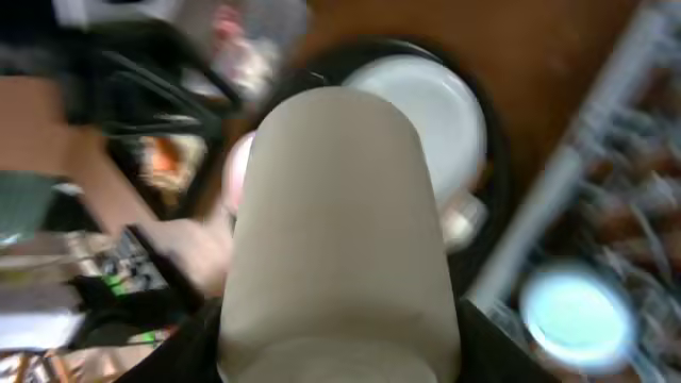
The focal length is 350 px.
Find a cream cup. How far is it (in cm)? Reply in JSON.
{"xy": [335, 234], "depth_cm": 8.2}
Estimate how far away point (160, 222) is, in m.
0.61
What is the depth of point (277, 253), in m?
0.08
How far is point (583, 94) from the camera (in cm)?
32.0
